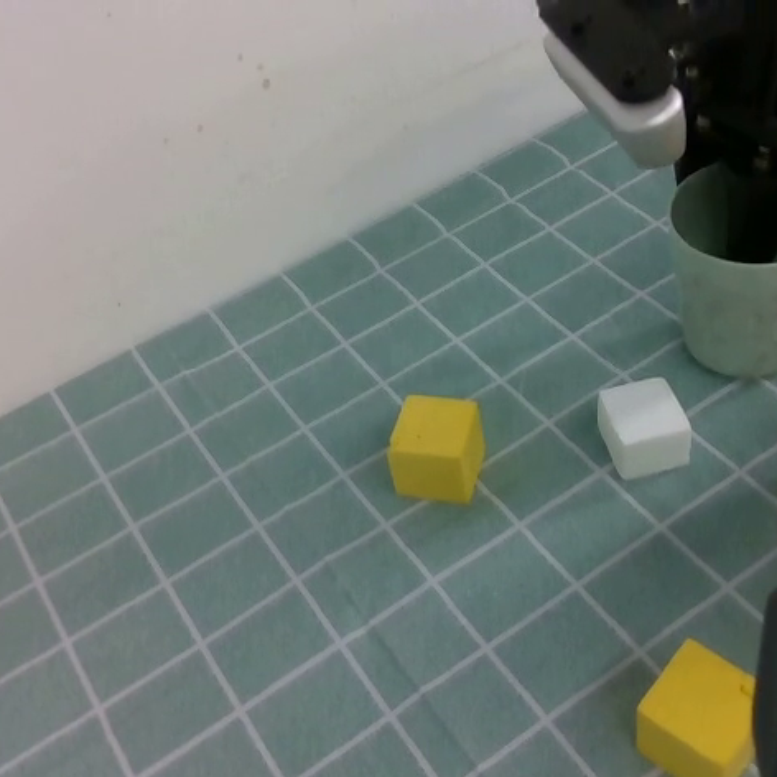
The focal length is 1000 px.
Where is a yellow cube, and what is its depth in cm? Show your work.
Position in the image: (437, 453)
Edge pixels: (431, 500), (443, 398)
Span in pixels = sqrt((443 - 431)^2 + (500 - 398)^2) = 103 px
Actual span ≈ 4.9 cm
Distance from the camera = focal length * actual span / span in pixels = 1000 * 4.9 / 103 = 47.6 cm
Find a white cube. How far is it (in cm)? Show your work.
Position in the image: (644, 427)
Edge pixels: (632, 382), (657, 471)
Span in pixels = sqrt((657 - 632)^2 + (471 - 382)^2) = 92 px
Actual span ≈ 4.3 cm
Distance from the camera = focal length * actual span / span in pixels = 1000 * 4.3 / 92 = 46.7 cm
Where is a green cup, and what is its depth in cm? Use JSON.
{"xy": [746, 313], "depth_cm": 46.4}
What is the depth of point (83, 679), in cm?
44.1
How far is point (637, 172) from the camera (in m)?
0.653
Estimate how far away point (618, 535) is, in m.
0.454
